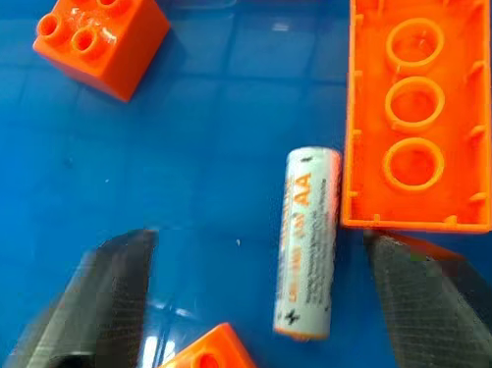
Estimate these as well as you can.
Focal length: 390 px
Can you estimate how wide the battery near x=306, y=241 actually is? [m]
0.014m
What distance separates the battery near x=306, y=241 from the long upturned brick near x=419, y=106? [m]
It comes to 0.042m.
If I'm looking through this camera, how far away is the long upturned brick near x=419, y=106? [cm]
It's about 9.3cm away.
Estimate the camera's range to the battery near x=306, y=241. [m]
Close to 0.099m.
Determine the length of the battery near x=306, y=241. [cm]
That's around 5.0cm.
